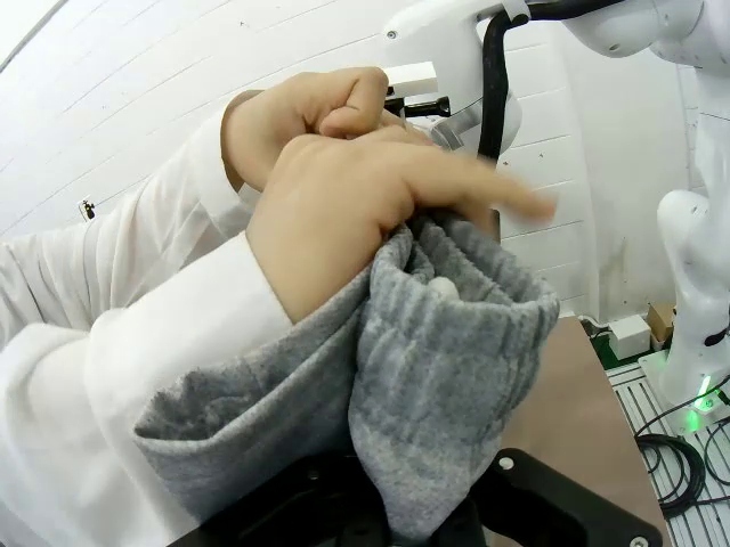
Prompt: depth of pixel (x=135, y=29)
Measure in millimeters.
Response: 1448 mm

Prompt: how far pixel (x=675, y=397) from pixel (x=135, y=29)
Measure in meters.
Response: 2.317 m

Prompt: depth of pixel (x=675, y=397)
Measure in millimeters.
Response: 609 mm

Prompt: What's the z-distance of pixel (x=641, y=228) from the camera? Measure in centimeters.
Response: 157.3 cm

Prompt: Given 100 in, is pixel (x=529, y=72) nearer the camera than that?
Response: yes

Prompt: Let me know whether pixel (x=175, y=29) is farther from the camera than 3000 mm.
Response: no

